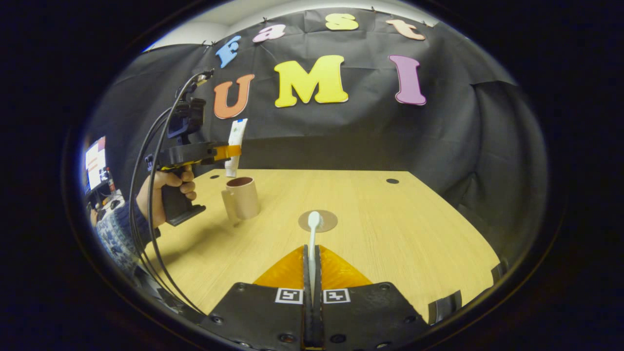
Let me know whether the point at (287, 295) is farther from the camera than 10 centimeters. Yes or no? -> no
Relative to the camera, is the point at (423, 95) farther off than the point at (229, 183)? Yes or no? -> yes
Please tell me the depth of the point at (282, 175) as seen from the camera. Use centimetres. -> Close to 71.4 centimeters.
Is the point at (241, 250) less than 20 centimeters away from where the picture was taken? Yes or no? -> no
What's the spatial distance between the point at (423, 95) and the point at (287, 295)? Use centimetres. -> They're about 81.8 centimeters apart.
Would you say the point at (406, 271) is behind the point at (383, 219), depth-wise, from the camera's view? Yes or no? -> no
